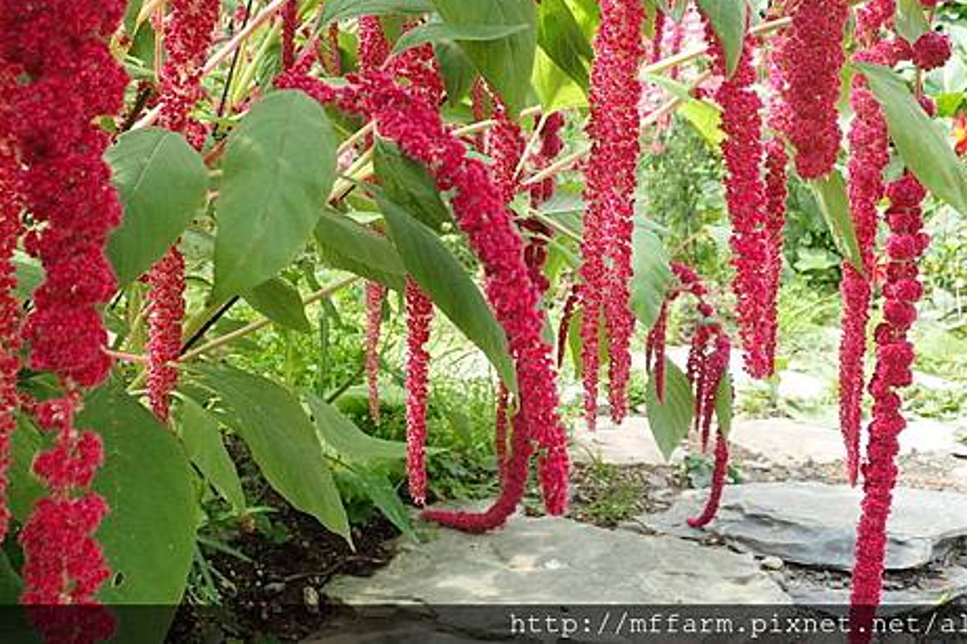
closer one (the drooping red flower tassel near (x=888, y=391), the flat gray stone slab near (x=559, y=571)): The drooping red flower tassel.
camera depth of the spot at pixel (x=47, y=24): 0.759 m.
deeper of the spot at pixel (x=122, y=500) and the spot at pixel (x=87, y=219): The spot at pixel (x=122, y=500).
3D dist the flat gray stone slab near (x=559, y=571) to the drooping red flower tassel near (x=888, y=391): 0.797 m.
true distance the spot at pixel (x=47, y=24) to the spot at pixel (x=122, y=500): 0.312 m.
